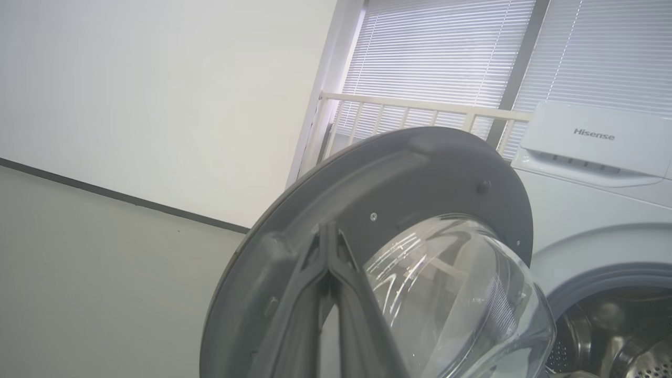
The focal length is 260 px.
What's the camera depth reading for the surface at (563,127)? Use inches.
16.2 in, roughly.
What's the camera depth reading for the surface at (571,363)? Use inches.
15.5 in, roughly.
What's the camera depth reading for the surface at (605,206)? Use inches.
14.1 in, roughly.
What's the camera depth reading for the surface at (615,226)? Use inches.
14.0 in, roughly.
